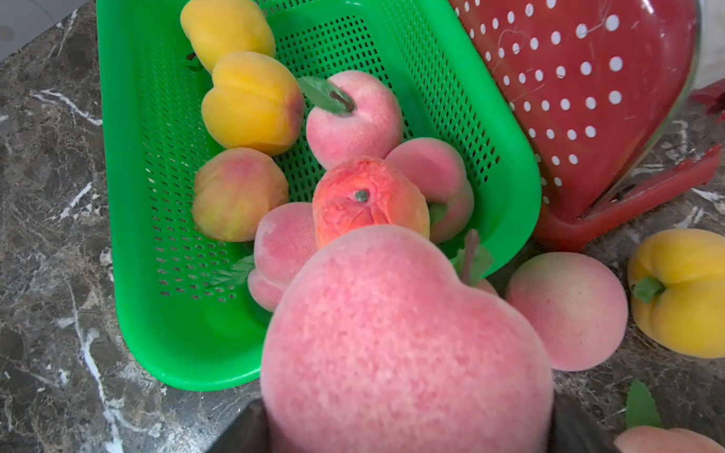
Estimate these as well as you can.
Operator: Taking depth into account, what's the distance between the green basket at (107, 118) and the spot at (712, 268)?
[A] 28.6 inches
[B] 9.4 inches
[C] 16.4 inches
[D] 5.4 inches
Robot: [C]
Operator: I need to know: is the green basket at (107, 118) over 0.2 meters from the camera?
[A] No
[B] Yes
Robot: [B]
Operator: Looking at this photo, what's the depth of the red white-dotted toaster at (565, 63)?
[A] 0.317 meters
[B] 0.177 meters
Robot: [B]
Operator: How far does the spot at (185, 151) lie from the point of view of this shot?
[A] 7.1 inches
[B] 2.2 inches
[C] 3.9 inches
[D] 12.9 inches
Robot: [D]
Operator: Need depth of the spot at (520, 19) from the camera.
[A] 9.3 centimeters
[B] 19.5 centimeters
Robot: [B]
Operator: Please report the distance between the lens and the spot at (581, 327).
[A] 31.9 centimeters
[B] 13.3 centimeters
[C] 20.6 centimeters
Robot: [C]
